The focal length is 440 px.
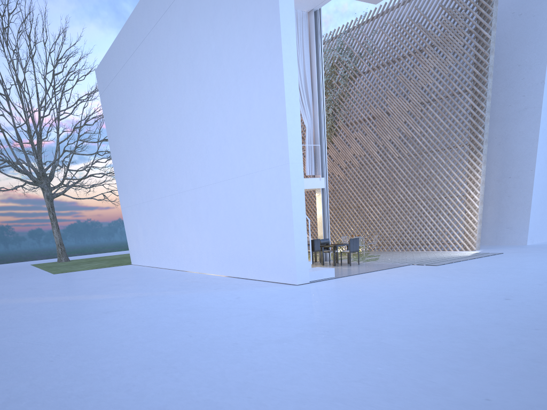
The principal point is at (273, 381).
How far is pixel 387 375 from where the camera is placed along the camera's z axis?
2263 millimetres

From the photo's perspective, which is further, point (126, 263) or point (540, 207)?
point (126, 263)

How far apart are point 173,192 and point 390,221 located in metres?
4.21

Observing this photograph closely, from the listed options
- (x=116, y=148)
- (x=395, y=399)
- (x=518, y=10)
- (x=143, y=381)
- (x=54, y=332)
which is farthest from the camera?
(x=116, y=148)

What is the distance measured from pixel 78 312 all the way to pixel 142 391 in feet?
10.5

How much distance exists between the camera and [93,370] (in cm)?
278

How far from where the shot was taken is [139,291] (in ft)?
20.5

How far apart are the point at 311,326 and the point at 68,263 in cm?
1364

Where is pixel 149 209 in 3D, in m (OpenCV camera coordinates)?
(-2.64, -3.68, 9.39)

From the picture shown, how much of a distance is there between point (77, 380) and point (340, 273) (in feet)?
14.5

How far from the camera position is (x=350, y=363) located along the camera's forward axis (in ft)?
8.17

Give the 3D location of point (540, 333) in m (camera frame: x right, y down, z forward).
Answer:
(1.65, -0.30, 2.72)

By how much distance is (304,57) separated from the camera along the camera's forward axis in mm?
6894

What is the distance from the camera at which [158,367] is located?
2724mm

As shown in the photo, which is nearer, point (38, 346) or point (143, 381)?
point (143, 381)

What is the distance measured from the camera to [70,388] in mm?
2481

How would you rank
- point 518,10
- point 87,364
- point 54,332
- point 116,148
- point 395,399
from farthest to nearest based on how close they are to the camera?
point 116,148
point 518,10
point 54,332
point 87,364
point 395,399

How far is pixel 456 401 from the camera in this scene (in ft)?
6.19

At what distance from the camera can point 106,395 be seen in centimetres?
233

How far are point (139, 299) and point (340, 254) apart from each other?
16.0ft

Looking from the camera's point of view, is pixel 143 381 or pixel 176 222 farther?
pixel 176 222

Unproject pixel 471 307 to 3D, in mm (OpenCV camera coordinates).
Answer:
(1595, -596, 3542)

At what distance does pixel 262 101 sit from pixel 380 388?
15.0 feet
